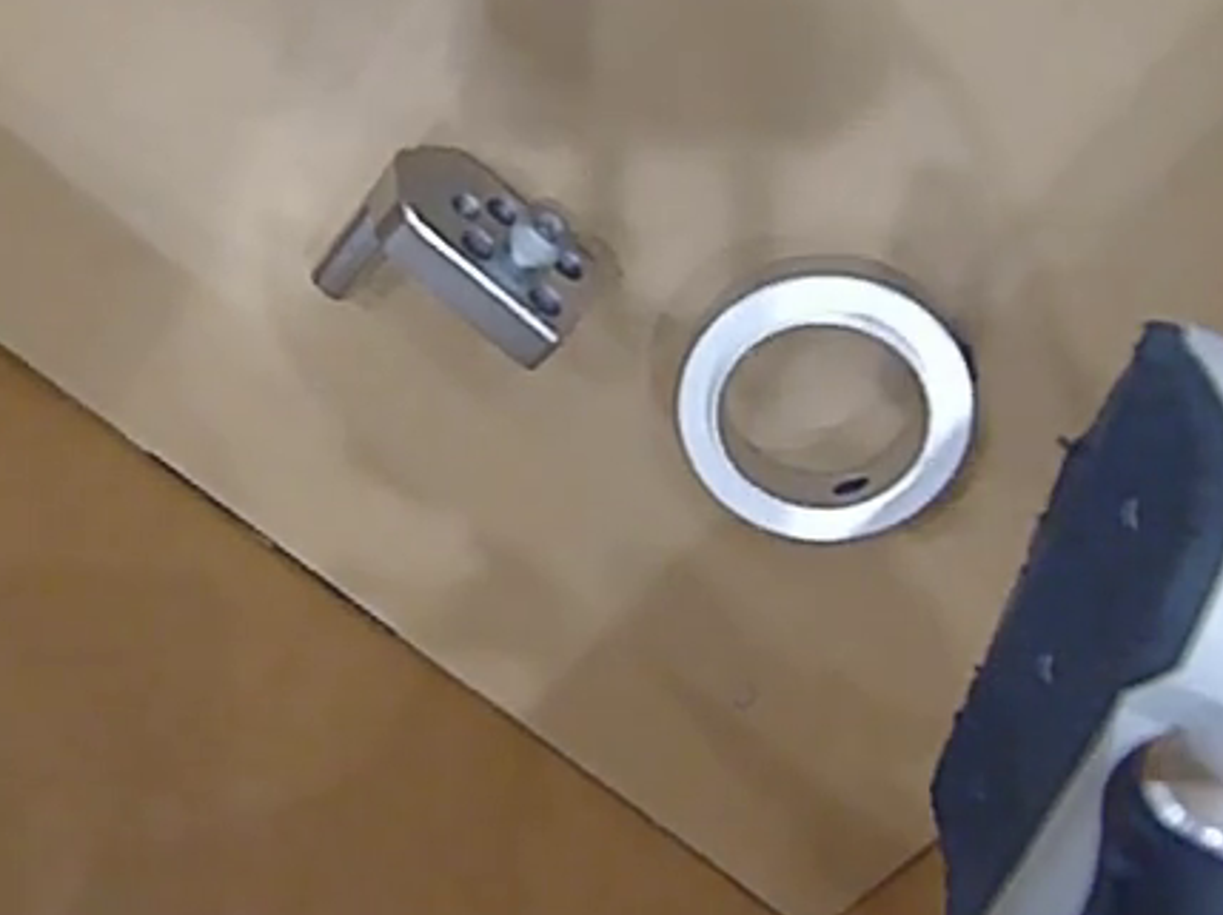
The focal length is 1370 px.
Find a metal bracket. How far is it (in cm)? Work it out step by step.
Position in the image: (468, 255)
Edges: (356, 209), (582, 290)
Size in pixels = √((582 - 356)² + (290 - 209)²) = 240 px
True size ≈ 4.2 cm
Distance = focal length × true size / size in pixels = 1370 × 4.2 / 240 = 24.0 cm
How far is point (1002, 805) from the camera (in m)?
0.090
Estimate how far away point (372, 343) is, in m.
0.268
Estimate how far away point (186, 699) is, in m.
0.244
